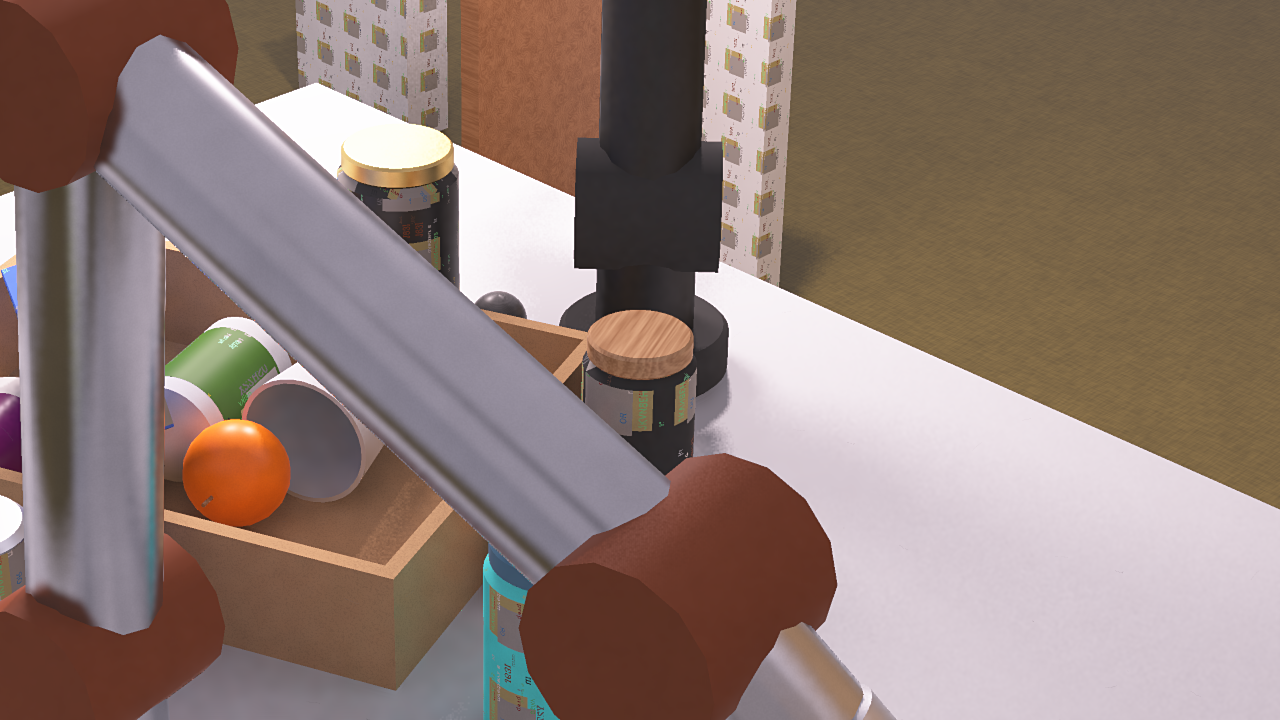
camera range to the jar located at (644, 383) = 1.55 metres
z offset the point at (368, 31) from the point at (342, 330) = 2.96 metres
Distance (the jar located at (644, 383), the point at (679, 410)) = 0.03 metres
the point at (679, 410) observed depth = 1.57 metres
